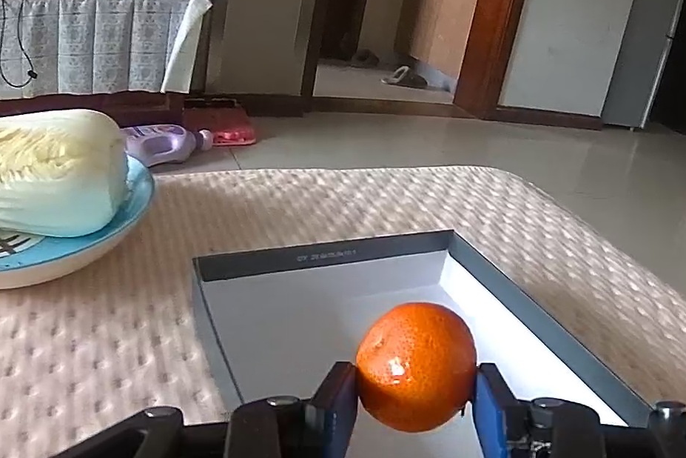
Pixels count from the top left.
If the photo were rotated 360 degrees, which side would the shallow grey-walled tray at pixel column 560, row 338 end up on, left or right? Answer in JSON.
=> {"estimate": "right"}
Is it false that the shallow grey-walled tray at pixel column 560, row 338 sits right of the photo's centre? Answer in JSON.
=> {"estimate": "no"}
